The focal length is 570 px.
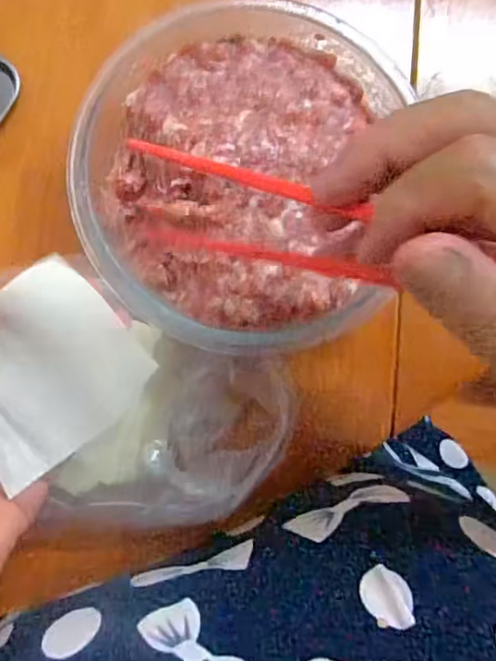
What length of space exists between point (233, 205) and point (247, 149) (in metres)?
0.028

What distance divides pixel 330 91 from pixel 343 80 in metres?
0.012

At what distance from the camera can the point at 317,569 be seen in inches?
9.98

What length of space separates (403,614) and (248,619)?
0.192ft

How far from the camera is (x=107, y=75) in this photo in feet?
0.789

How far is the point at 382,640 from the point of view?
0.228m

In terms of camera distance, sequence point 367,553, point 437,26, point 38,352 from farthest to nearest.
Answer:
point 437,26 → point 367,553 → point 38,352

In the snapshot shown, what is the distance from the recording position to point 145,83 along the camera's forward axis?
265mm

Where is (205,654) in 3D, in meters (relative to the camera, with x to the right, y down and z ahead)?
(-0.018, 0.116, 0.240)

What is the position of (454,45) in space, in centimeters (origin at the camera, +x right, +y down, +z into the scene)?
(12.6, -17.6, 33.1)

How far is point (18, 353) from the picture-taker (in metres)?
0.223

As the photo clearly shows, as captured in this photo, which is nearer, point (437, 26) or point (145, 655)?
point (145, 655)

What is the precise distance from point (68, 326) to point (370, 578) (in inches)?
5.91

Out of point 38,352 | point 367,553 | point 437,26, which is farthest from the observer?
point 437,26

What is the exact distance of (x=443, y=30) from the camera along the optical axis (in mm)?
330

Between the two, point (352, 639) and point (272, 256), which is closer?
point (352, 639)

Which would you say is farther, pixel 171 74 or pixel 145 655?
pixel 171 74

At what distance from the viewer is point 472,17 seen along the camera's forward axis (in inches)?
13.07

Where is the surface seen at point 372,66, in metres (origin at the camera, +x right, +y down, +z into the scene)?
(0.061, -0.130, 0.262)

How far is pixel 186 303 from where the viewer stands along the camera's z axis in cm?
26.8

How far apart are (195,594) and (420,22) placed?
332mm

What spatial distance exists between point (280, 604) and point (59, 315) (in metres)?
0.142

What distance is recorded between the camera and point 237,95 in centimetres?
26.3
